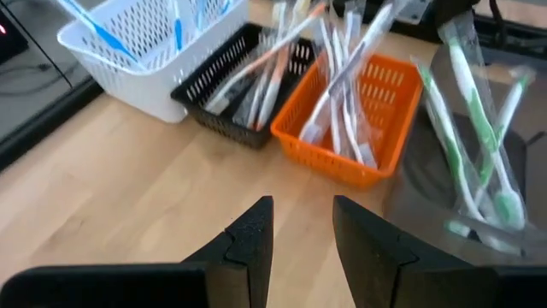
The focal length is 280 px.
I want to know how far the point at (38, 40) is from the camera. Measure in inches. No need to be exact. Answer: 75 in
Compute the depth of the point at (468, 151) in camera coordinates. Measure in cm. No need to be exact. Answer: 26 cm
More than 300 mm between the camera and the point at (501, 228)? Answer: no
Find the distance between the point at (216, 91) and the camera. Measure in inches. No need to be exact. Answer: 13 in
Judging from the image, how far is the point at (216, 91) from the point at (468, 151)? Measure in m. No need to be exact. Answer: 0.27 m
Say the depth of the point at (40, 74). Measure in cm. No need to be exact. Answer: 169 cm
